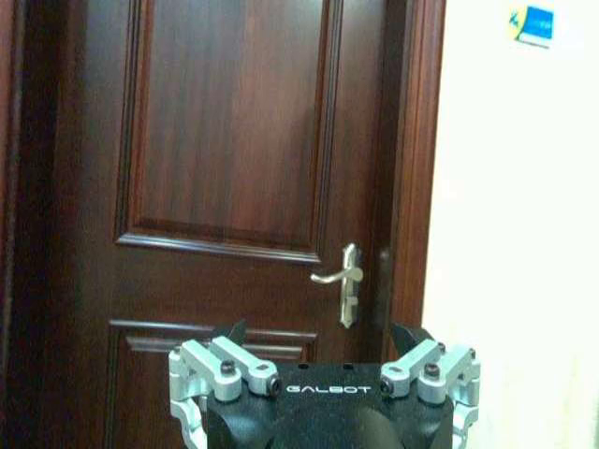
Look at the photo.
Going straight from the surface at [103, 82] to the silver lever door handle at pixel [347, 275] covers 23 in.
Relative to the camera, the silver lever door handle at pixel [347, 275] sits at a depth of 26 in.
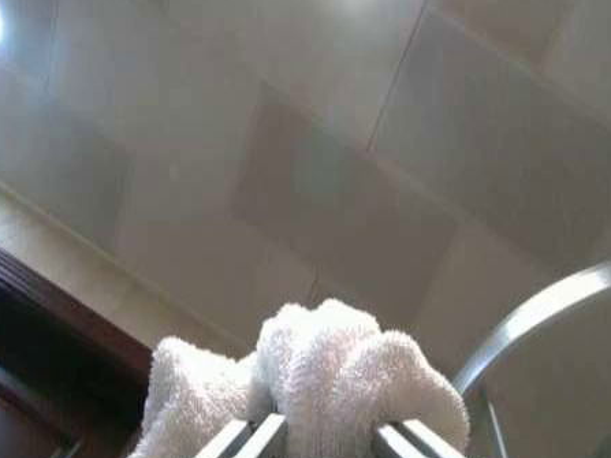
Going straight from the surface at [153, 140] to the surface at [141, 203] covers 6 in.
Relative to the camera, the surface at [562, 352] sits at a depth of 45 in.
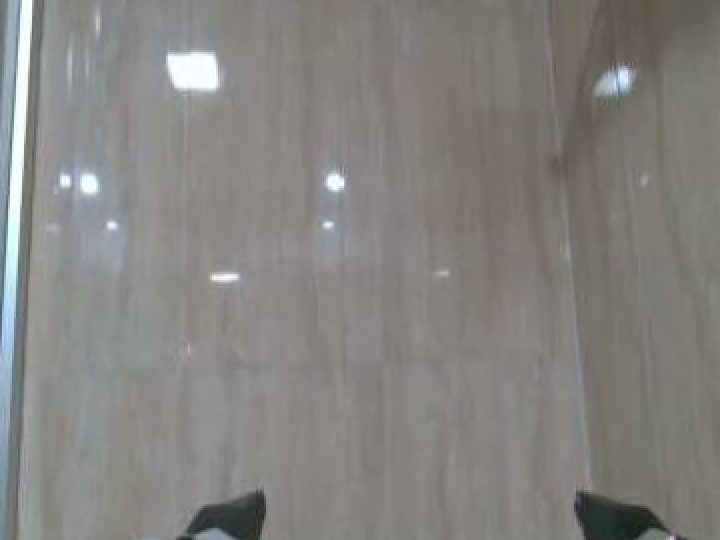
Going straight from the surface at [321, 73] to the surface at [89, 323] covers 22 in.
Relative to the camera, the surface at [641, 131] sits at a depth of 42 in.
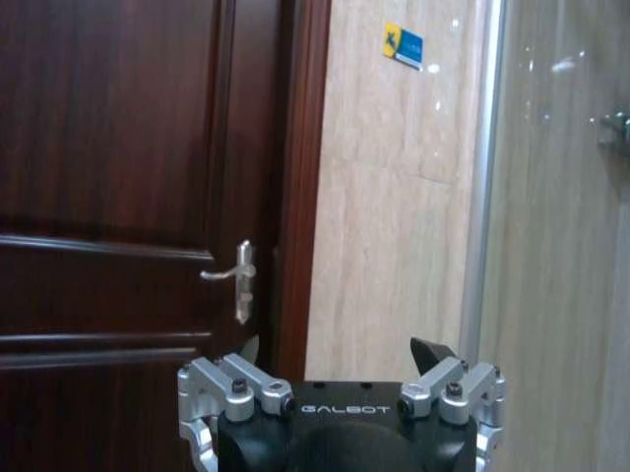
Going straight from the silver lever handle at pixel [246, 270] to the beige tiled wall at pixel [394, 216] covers 14 in.
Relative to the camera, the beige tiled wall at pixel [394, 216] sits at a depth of 31 in.
